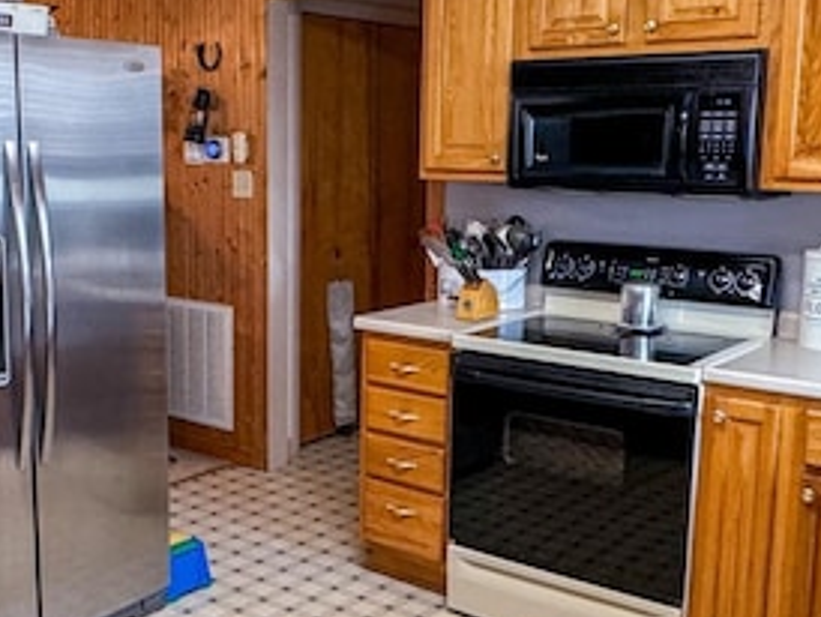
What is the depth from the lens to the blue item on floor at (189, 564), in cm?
354.7
